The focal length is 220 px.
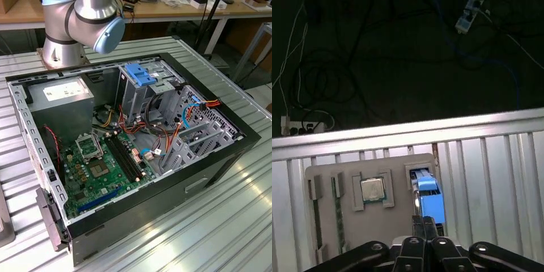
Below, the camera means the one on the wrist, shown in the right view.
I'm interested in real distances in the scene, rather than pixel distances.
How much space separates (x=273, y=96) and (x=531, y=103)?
1.409 meters

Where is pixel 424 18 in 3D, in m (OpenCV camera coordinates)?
(0.091, -0.641, 1.223)

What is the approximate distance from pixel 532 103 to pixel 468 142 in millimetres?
1051

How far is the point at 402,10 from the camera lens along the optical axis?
1222mm

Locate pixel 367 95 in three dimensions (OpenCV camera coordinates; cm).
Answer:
(-21.7, -21.7, 120.6)

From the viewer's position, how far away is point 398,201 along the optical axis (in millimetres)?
352

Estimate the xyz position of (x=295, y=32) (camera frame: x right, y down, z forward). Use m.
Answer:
(-0.621, -0.571, 1.232)

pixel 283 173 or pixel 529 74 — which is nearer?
pixel 283 173

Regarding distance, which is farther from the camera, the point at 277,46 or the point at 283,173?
the point at 277,46

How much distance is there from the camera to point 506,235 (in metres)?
0.360

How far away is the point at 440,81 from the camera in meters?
1.214

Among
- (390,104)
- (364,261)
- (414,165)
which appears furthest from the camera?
(390,104)

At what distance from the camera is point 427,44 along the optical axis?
48.04 inches

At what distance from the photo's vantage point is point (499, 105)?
121.5cm

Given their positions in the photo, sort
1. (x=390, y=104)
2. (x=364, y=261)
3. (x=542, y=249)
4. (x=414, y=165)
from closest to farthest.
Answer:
(x=364, y=261) < (x=414, y=165) < (x=542, y=249) < (x=390, y=104)

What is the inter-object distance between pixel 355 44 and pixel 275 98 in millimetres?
527

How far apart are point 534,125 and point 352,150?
0.301 meters

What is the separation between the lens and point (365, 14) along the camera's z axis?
1.223 m

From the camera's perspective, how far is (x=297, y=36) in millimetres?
1230

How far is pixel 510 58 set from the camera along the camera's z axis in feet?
4.020

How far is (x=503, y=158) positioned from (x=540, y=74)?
110.0 centimetres

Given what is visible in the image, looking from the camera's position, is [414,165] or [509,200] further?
[509,200]

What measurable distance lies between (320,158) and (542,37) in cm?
136.9
